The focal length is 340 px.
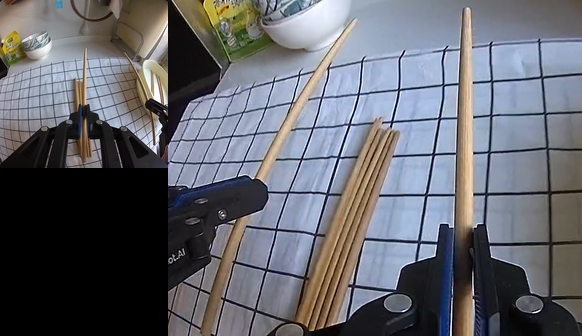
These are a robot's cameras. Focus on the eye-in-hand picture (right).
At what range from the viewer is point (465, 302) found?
0.109 meters

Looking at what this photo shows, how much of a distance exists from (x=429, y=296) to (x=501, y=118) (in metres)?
0.227

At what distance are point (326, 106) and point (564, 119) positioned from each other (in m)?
0.246

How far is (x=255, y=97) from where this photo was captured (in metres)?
0.448

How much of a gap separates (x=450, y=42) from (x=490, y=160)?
178 millimetres

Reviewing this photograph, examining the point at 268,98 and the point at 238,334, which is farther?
the point at 268,98

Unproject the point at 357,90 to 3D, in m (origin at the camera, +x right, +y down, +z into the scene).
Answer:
(-0.020, -0.082, 0.364)

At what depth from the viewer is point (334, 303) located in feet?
0.798

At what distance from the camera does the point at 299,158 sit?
0.351 meters

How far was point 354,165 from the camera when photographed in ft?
0.992

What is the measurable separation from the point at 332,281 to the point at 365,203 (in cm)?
6.9

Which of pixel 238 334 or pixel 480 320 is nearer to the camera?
pixel 480 320

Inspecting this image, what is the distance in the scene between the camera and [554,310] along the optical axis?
0.069 m

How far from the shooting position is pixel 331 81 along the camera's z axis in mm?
385

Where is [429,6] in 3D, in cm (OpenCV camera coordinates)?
(6.7, -22.3, 43.0)

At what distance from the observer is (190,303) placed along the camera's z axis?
310mm

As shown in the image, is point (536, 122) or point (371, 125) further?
point (371, 125)

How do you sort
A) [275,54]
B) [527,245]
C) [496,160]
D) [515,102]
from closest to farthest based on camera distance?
[527,245]
[496,160]
[515,102]
[275,54]

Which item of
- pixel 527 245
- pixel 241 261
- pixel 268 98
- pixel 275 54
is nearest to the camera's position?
pixel 527 245

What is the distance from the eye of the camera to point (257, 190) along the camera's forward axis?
196 millimetres

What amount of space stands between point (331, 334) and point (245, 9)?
0.574 metres

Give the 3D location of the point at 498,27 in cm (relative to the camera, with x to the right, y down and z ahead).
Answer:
(13.6, -16.5, 35.3)

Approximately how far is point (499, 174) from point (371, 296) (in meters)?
0.134
